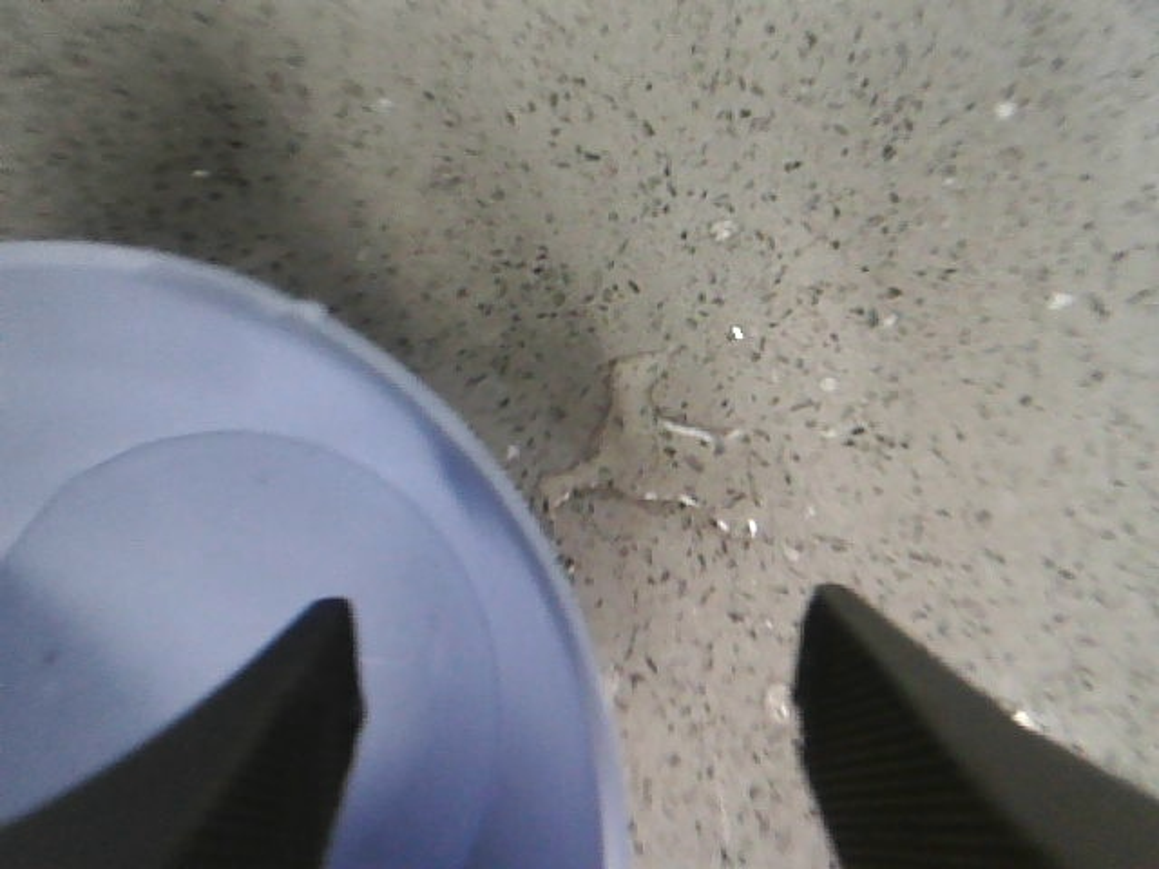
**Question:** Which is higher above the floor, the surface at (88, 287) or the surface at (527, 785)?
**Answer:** the surface at (88, 287)

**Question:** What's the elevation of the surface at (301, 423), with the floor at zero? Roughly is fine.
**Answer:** approx. 2 centimetres

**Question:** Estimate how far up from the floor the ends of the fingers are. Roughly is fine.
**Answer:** approx. 6 centimetres

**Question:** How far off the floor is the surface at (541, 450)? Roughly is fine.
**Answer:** approx. 0 centimetres

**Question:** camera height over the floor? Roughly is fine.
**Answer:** approx. 18 centimetres

